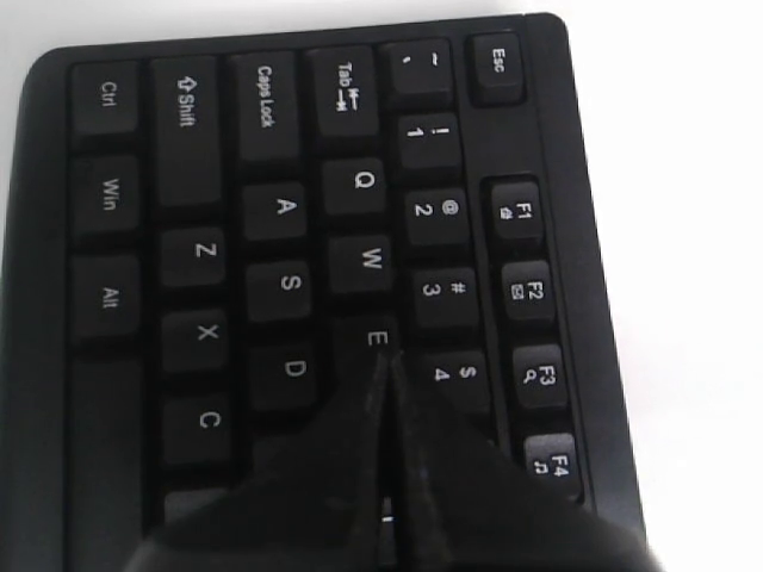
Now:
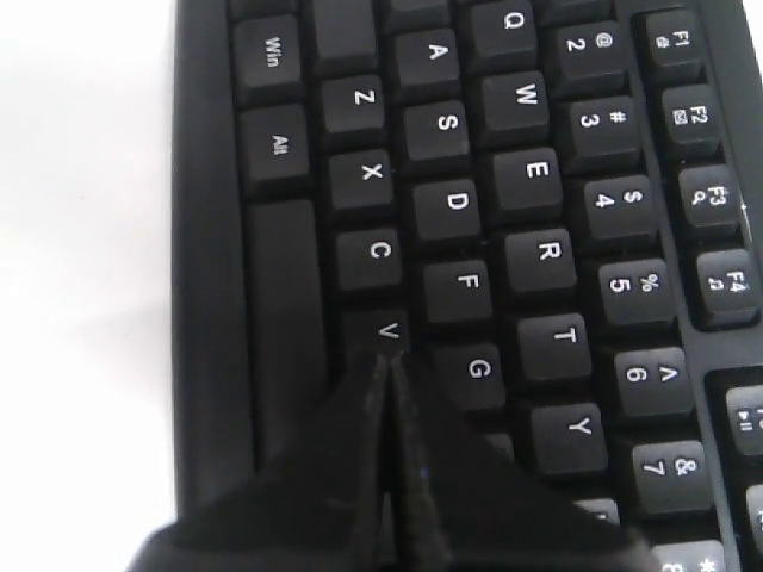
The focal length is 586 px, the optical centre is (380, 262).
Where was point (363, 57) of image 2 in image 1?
[207, 207]
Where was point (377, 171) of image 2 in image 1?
[213, 331]
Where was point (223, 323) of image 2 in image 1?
[37, 491]
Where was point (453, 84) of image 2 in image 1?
[299, 241]
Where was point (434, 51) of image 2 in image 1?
[282, 206]
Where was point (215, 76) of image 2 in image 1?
[48, 213]
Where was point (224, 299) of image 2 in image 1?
[40, 464]
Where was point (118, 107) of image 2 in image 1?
out of view
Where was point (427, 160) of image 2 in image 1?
[267, 322]
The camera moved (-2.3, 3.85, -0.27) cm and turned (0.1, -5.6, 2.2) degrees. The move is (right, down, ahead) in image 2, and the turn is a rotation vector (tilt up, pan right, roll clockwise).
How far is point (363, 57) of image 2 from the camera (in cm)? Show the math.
Same point in image 1: (207, 207)
Lens distortion: small
Corrected for the turn = (207, 207) rotated by (-0.1, 5.6, -2.2) degrees = (266, 215)
Shift in y = 215 - 57 = 158 px
Pixels from centre = 215 - 262 = -47 px
Depth = (focal length * move down - pixels from centre * move ahead) / shift = (586 * 3.85 - (-47) * (-0.27)) / 158 = (2256.1 - 12.69) / 158 = 2243.41 / 158 = 14.2 cm
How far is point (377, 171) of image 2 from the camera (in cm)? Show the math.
Same point in image 1: (213, 331)
Lens distortion: small
Corrected for the turn = (213, 331) rotated by (-0.1, 5.6, -2.2) degrees = (276, 336)
Shift in y = 336 - 171 = 165 px
Pixels from centre = 336 - 262 = 74 px
Depth = (focal length * move down - pixels from centre * move ahead) / shift = (586 * 3.85 - 74 * (-0.27)) / 165 = (2256.1 - (-19.98)) / 165 = 2276.08 / 165 = 13.8 cm
